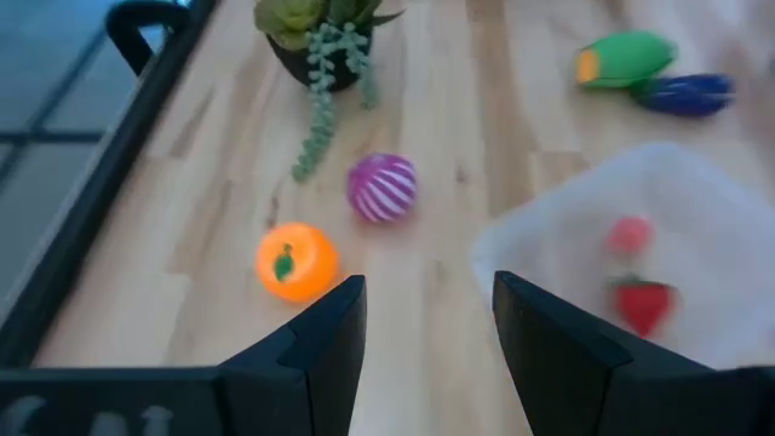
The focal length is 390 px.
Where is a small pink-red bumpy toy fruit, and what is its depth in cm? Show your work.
Location: (627, 240)
Edge pixels: (621, 253), (639, 217)
Apparent size = √((639 - 621)² + (253 - 217)²) = 40 px
Physical size ≈ 2.9 cm
Depth = focal length · physical size / apparent size = 390 · 2.9 / 40 = 28.3 cm
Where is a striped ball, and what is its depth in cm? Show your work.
Location: (380, 179)
Edge pixels: (348, 188), (415, 188)
Apparent size = 415 - 348 = 67 px
Physical size ≈ 4.9 cm
Depth = focal length · physical size / apparent size = 390 · 4.9 / 67 = 28.5 cm
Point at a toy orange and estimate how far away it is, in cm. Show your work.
Location: (297, 256)
Edge pixels: (279, 296), (313, 228)
Apparent size = √((313 - 279)² + (296 - 228)²) = 76 px
Physical size ≈ 4.9 cm
Depth = focal length · physical size / apparent size = 390 · 4.9 / 76 = 25.1 cm
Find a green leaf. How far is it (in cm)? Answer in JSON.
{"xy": [380, 19], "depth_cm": 34.9}
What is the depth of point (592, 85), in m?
0.36
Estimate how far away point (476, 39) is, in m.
0.43
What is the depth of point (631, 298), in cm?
24.1
